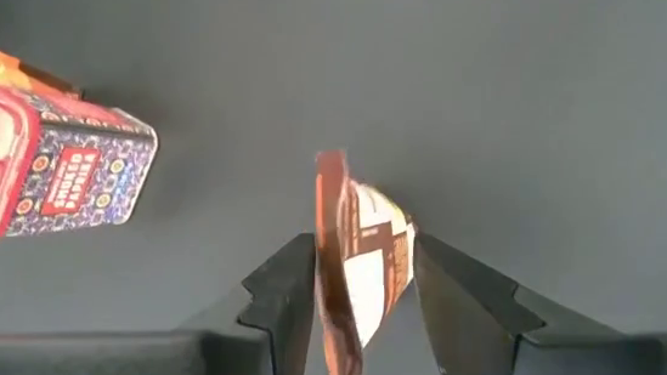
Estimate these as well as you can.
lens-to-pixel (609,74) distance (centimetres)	17.1
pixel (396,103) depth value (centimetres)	19.8
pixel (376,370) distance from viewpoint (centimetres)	20.2
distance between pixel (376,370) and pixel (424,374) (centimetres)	2.4
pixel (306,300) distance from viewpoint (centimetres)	9.4
